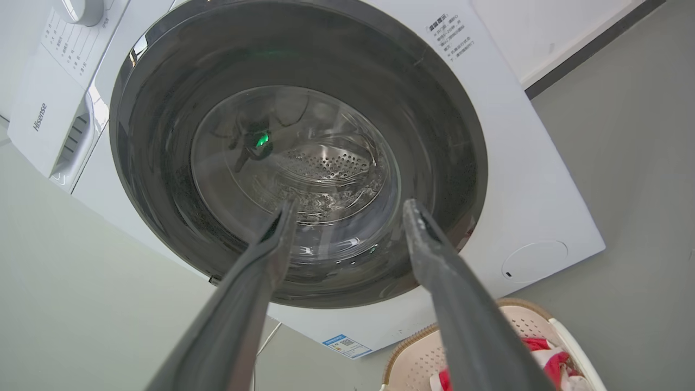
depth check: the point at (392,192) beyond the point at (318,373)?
nope

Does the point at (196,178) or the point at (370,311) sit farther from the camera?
the point at (370,311)

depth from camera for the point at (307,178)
17.9 in

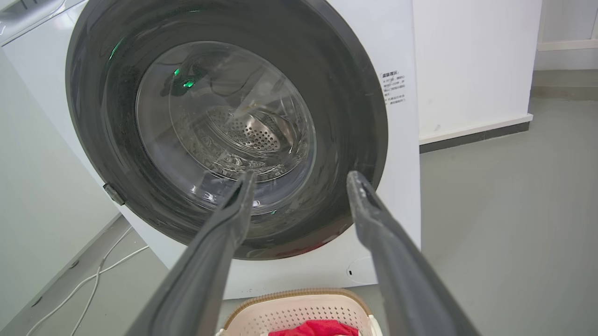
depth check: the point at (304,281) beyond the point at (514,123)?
nope

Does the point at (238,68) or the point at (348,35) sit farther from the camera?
the point at (238,68)

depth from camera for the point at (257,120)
16.7 in

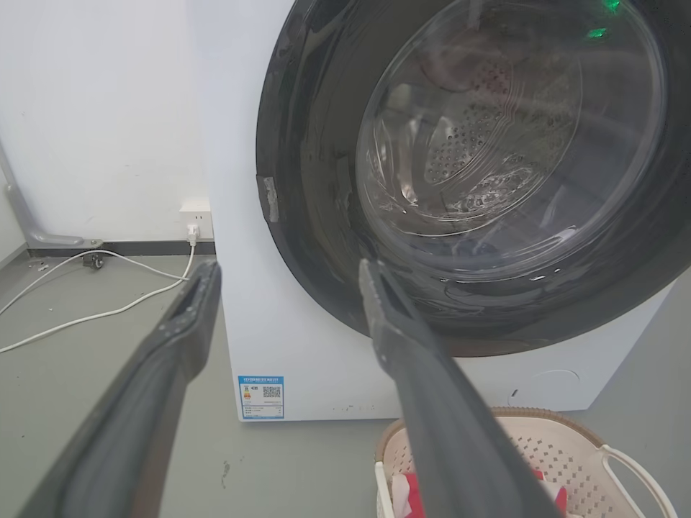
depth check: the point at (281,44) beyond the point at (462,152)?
nope

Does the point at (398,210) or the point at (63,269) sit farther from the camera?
the point at (63,269)

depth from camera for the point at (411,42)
12.2 in

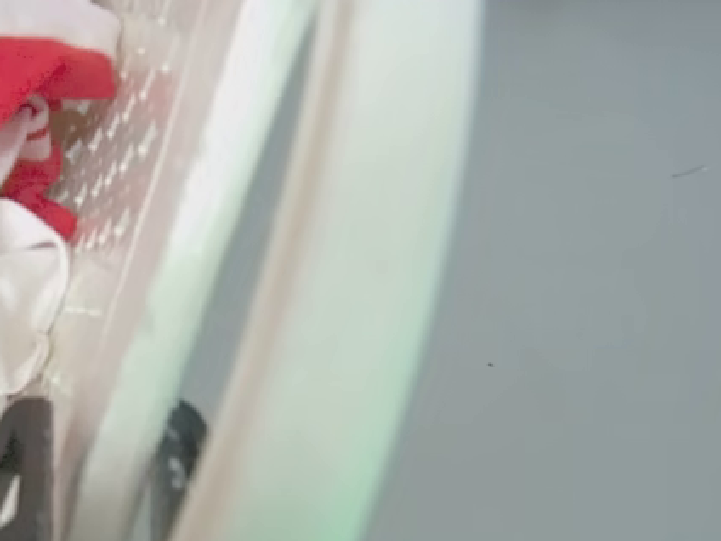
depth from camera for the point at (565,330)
15.7 in

